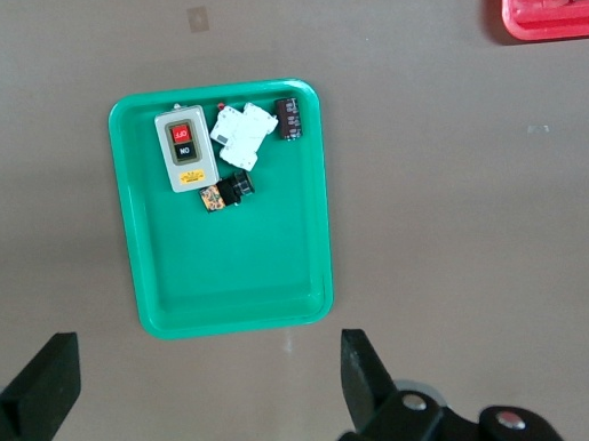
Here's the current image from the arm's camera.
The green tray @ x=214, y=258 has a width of 26.4 cm.
